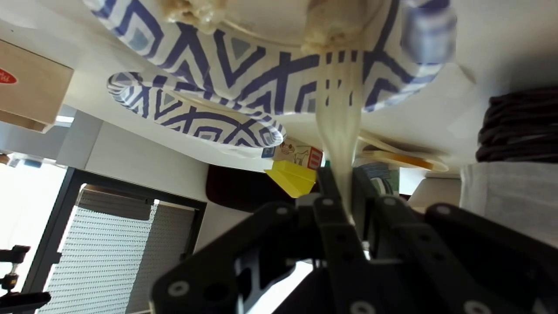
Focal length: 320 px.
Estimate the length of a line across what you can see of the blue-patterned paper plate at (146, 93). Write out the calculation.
True size ≈ 14.4 cm
Edges: (109, 78), (277, 144)
Size in the image = √((277 − 109)² + (144 − 78)²) = 180 px
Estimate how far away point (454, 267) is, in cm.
8.4
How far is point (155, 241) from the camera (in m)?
1.353
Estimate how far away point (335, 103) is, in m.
0.175
